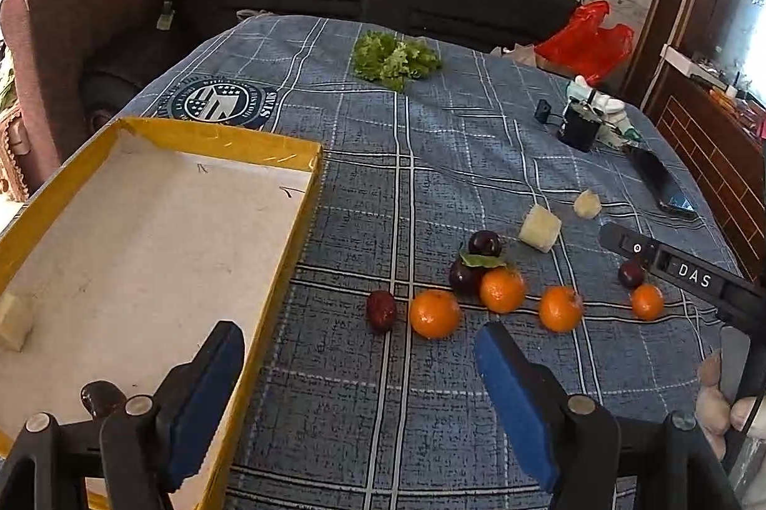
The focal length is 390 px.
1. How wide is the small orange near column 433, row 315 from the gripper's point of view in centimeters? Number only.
3.4
